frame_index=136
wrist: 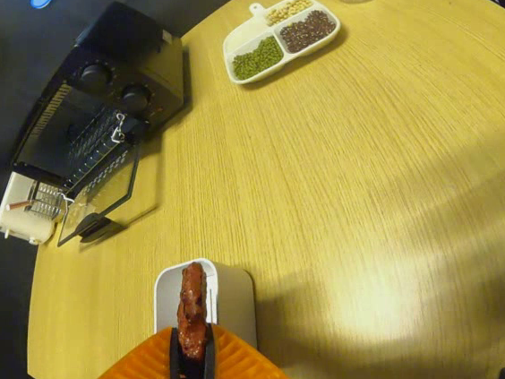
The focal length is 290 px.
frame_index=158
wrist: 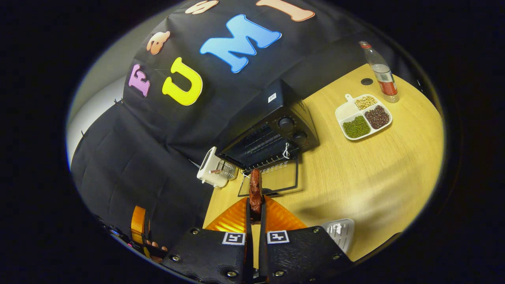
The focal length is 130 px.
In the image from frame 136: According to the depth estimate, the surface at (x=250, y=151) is 267 mm from the camera.
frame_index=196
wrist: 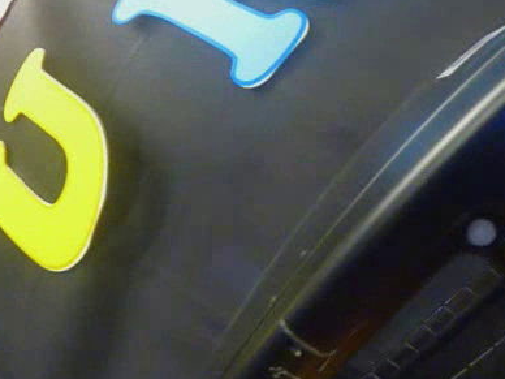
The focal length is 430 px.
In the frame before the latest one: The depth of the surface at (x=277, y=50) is 397 mm.
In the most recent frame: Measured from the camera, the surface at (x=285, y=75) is 428 mm away.
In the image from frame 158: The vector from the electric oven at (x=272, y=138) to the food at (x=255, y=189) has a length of 374 mm.
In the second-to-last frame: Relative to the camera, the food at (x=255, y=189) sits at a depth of 123 mm.
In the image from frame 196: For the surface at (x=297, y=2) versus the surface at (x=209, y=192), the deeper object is the surface at (x=209, y=192).
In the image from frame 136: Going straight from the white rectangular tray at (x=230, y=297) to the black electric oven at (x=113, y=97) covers 308 mm.
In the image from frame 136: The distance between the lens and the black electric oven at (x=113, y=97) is 322 mm.
